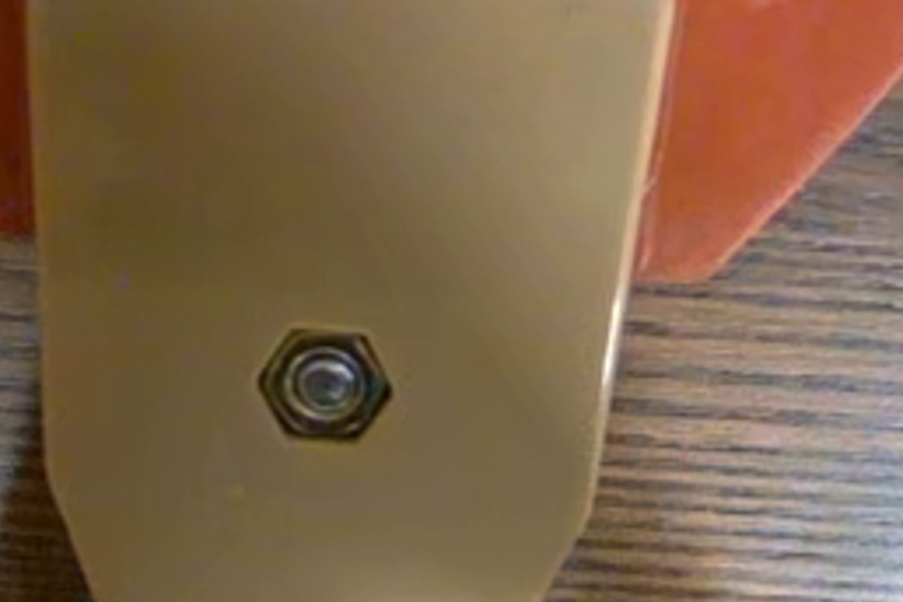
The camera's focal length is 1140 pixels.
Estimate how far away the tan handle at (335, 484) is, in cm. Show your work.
Real size ≈ 3.2 cm
Endpoints: (47, 464), (589, 502)
Apparent size = √((589 − 47)² + (502 − 464)²) = 543 px
Depth = focal length × real size / apparent size = 1140 × 3.2 / 543 = 6.7 cm
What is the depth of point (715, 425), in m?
0.085
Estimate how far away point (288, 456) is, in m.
0.067
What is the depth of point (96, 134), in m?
0.060
